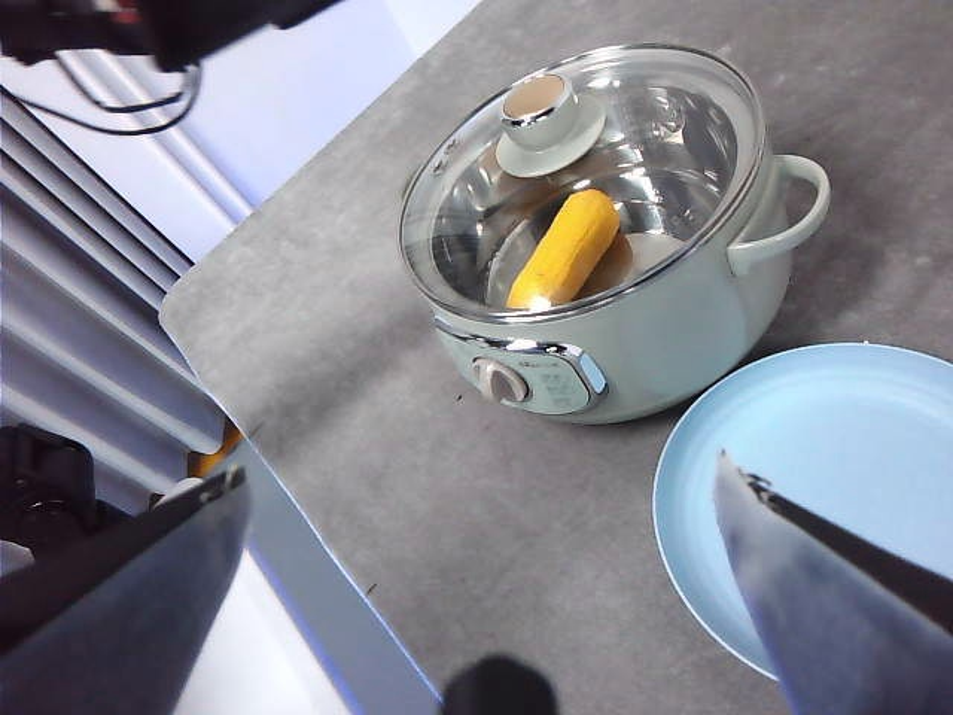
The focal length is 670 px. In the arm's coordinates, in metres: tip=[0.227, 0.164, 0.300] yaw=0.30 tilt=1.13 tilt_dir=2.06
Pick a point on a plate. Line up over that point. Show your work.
Plate: at (845, 423)
Spot straight below the gripper: below the image
Offset right in the image ≈ 0.123 m
Offset up in the image ≈ 0.163 m
Image right, in the arm's axes = (cos(yaw), sin(yaw)) = (cos(0.30), sin(0.30)) = (0.955, 0.296)
Image up, in the arm's axes = (-sin(yaw), cos(yaw)) = (-0.296, 0.955)
Move = offset right × image right + offset up × image up = 0.123 × (0.955, 0.296) + 0.163 × (-0.296, 0.955) = (0.069, 0.192) m
Goal = tip + move = (0.227, 0.164) + (0.069, 0.192) = (0.296, 0.356) m
Distance to move = √(0.069² + 0.192²) = 0.204 m
Already lined up (within 0.02 m)? 0.204 ≥ 0.02, so no
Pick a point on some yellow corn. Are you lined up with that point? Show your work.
Yellow corn: at (581, 234)
Spot straight below the gripper: below the image
Offset right in the image ≈ -0.003 m
Offset up in the image ≈ 0.305 m
Image right, in the arm's axes = (cos(yaw), sin(yaw)) = (cos(0.30), sin(0.30)) = (0.955, 0.296)
Image up, in the arm's axes = (-sin(yaw), cos(yaw)) = (-0.296, 0.955)
Move = offset right × image right + offset up × image up = -0.003 × (0.955, 0.296) + 0.305 × (-0.296, 0.955) = (-0.093, 0.290) m
Goal = tip + move = (0.227, 0.164) + (-0.093, 0.290) = (0.134, 0.454) m
Distance to move = √((-0.093)² + 0.290²) = 0.305 m
Lined up (within 0.02 m)? 0.305 ≥ 0.02, so no
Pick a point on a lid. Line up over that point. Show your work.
Lid: at (649, 125)
Spot straight below the gripper: below the image
Offset right in the image ≈ 0.058 m
Offset up in the image ≈ 0.364 m
Image right, in the arm's axes = (cos(yaw), sin(yaw)) = (cos(0.30), sin(0.30)) = (0.955, 0.296)
Image up, in the arm's axes = (-sin(yaw), cos(yaw)) = (-0.296, 0.955)
Move = offset right × image right + offset up × image up = 0.058 × (0.955, 0.296) + 0.364 × (-0.296, 0.955) = (-0.052, 0.365) m
Goal = tip + move = (0.227, 0.164) + (-0.052, 0.365) = (0.175, 0.529) m
Distance to move = √((-0.052)² + 0.365²) = 0.369 m
Already lined up (within 0.02 m)? 0.369 ≥ 0.02, so no
